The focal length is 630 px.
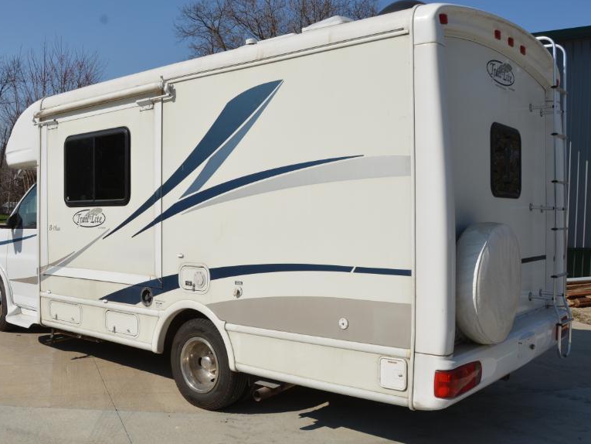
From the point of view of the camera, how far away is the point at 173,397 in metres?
5.49

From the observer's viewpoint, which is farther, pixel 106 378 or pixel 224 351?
pixel 106 378

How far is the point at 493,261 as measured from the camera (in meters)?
3.90

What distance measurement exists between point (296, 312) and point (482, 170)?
1.61 metres

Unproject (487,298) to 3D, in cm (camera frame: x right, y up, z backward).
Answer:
(115, -46, -387)

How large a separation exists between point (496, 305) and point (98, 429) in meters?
3.00

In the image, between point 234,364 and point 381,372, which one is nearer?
point 381,372

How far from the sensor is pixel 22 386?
5757mm

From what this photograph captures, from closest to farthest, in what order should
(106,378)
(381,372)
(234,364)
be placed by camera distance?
(381,372), (234,364), (106,378)

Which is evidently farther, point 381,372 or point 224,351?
point 224,351

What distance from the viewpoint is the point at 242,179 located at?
4646 millimetres

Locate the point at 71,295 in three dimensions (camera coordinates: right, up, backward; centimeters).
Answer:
(-216, -71, -607)

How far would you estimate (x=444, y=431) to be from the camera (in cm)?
481

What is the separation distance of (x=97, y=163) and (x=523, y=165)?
368 centimetres

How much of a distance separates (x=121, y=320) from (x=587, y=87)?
913 centimetres

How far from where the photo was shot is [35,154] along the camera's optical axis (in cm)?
671

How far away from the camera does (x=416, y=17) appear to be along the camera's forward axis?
3.78 m

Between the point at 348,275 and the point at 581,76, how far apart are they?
348 inches

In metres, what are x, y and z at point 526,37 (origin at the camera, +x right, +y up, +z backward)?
(1.73, 1.38, -4.79)

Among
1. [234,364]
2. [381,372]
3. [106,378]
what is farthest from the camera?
[106,378]

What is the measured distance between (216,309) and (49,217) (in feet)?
8.52

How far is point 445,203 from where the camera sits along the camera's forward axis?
12.1ft

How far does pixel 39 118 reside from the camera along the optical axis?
6475mm
